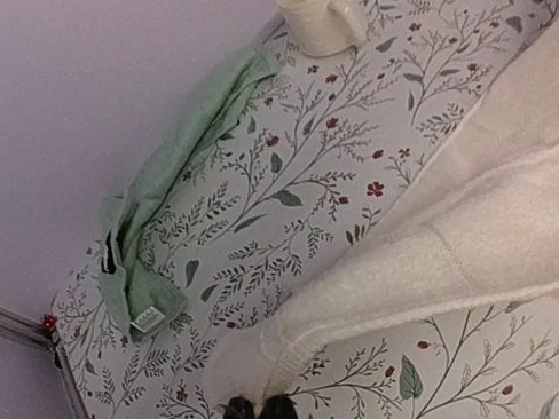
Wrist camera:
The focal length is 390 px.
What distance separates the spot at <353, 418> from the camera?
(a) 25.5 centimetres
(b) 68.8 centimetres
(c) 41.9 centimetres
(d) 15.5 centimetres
a
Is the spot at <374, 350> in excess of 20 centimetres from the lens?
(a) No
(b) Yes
b
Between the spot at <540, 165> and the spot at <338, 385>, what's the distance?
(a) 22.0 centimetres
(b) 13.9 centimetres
a
